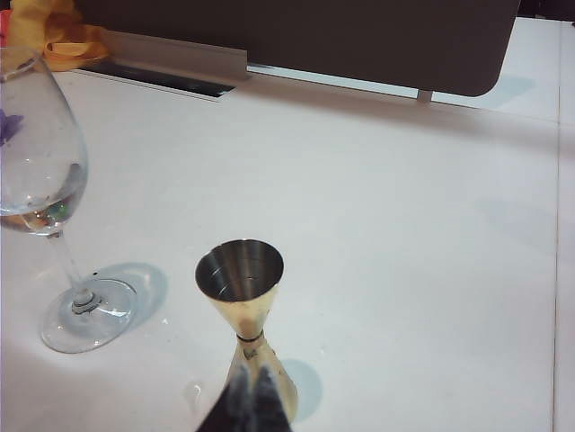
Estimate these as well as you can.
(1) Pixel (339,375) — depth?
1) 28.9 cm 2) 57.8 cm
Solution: 1
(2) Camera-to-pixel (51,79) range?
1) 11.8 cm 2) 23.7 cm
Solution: 2
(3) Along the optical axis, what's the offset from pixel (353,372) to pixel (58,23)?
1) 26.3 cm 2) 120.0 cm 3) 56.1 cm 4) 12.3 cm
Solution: 3
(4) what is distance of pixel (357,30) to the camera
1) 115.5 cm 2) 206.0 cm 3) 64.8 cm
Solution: 3
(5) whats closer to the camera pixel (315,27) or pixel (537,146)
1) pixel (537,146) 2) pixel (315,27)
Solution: 1
